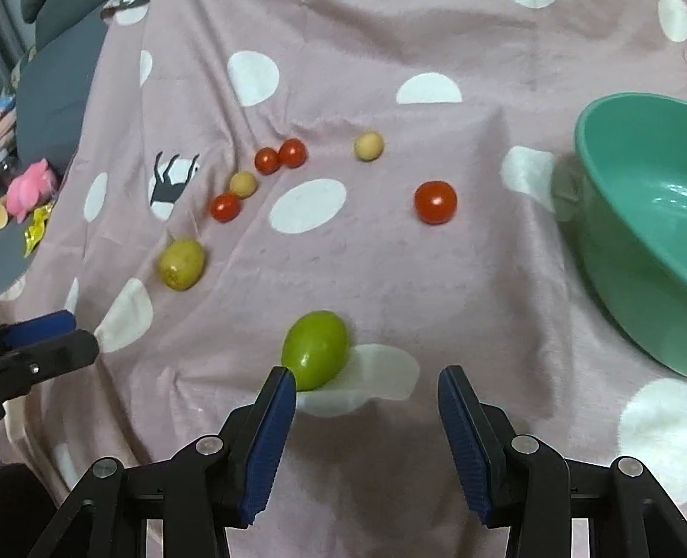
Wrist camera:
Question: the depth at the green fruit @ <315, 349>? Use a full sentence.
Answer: Along the camera's viewing axis, the green fruit @ <315, 349> is 179 mm out.

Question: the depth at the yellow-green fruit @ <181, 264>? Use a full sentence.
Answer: Along the camera's viewing axis, the yellow-green fruit @ <181, 264> is 269 mm out.

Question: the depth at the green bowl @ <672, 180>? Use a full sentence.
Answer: Along the camera's viewing axis, the green bowl @ <672, 180> is 195 mm out.

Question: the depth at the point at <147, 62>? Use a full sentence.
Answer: Along the camera's viewing axis, the point at <147, 62> is 363 mm out.

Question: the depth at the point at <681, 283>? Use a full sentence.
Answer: Along the camera's viewing axis, the point at <681, 283> is 95 mm out.

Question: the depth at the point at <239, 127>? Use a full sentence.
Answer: Along the camera's viewing axis, the point at <239, 127> is 370 mm out.

